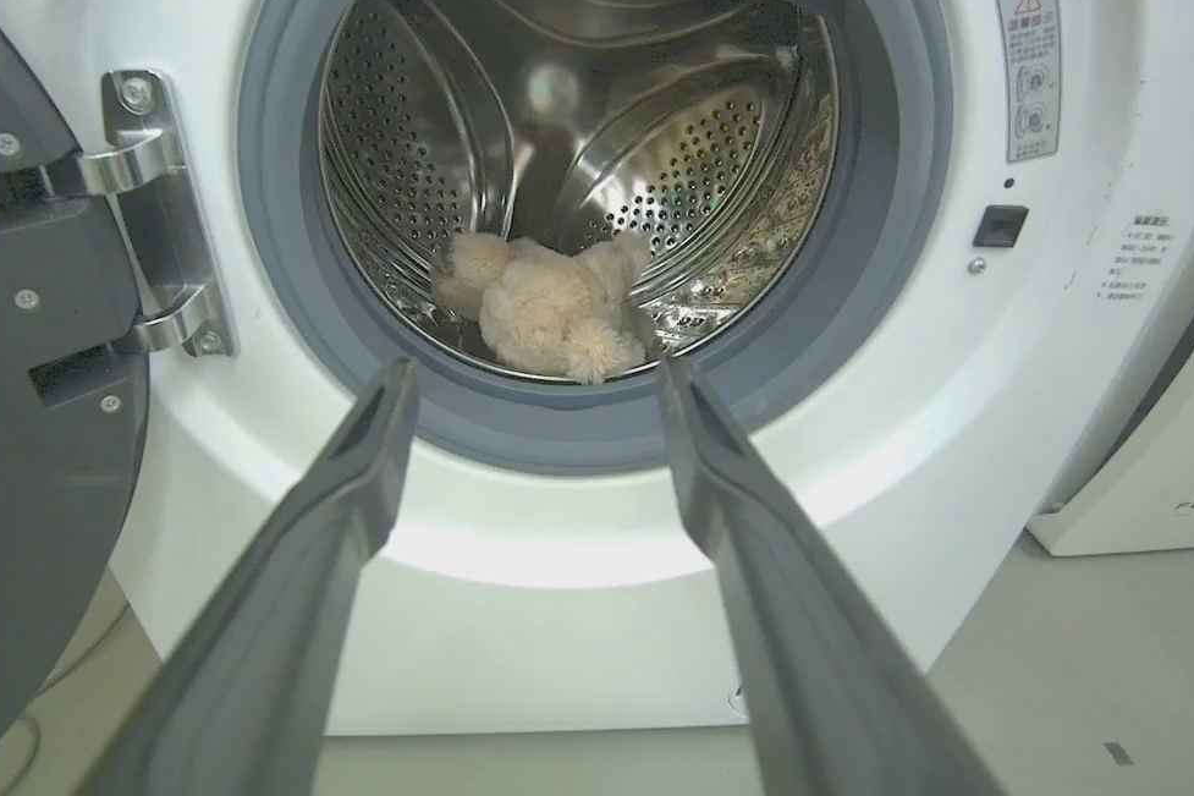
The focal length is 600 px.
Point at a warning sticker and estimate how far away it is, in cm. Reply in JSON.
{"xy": [1028, 3], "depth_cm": 25.2}
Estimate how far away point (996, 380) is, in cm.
33.7
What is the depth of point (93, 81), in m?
0.249
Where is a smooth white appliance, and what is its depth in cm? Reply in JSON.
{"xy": [534, 616], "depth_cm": 42.4}
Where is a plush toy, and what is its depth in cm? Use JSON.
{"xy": [539, 296], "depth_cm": 46.1}
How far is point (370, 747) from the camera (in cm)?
52.4
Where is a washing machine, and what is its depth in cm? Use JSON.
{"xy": [154, 131], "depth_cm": 26.1}
